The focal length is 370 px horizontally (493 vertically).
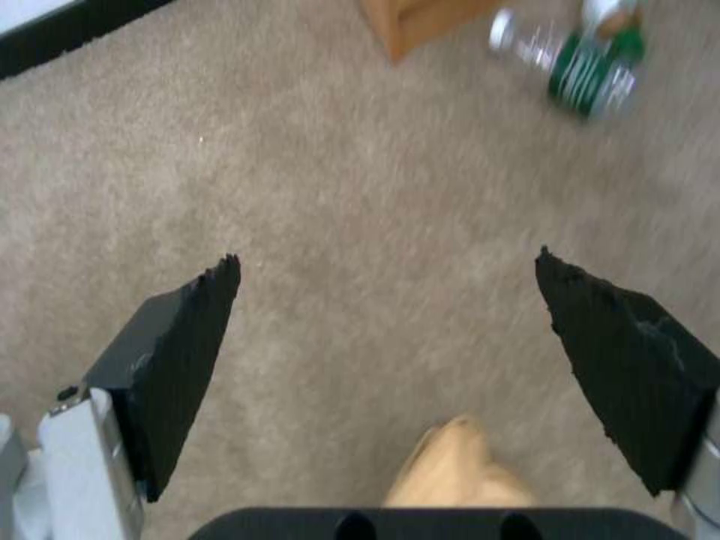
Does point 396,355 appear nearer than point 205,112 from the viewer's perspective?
Yes

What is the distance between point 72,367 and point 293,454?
27.6 centimetres

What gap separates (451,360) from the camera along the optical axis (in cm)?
36.4

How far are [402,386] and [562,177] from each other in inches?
10.26

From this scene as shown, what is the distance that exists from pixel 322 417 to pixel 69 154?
20.02 inches

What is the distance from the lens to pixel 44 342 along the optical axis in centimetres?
43.3

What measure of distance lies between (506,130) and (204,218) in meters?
0.39

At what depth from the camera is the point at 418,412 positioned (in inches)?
13.77

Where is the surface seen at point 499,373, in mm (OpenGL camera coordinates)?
(133, -75, -353)

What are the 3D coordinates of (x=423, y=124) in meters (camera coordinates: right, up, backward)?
(0.081, 0.142, -0.478)

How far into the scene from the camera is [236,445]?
362 millimetres

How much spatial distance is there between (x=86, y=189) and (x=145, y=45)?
0.23 metres

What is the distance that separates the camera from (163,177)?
50.7 centimetres

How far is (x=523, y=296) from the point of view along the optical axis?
1.235 ft

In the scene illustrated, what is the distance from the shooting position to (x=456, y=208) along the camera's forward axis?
16.76 inches

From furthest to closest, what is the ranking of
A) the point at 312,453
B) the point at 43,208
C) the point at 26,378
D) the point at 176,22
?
1. the point at 176,22
2. the point at 43,208
3. the point at 26,378
4. the point at 312,453

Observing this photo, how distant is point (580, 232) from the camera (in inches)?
15.47

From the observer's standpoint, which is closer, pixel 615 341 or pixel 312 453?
pixel 615 341

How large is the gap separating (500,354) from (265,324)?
9.75 inches

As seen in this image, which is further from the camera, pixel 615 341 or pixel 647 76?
pixel 647 76

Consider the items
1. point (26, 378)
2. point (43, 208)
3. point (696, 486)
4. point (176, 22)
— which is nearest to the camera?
point (696, 486)

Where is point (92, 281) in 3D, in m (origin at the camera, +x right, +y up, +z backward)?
(-0.337, -0.012, -0.457)

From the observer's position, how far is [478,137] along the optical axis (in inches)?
18.02
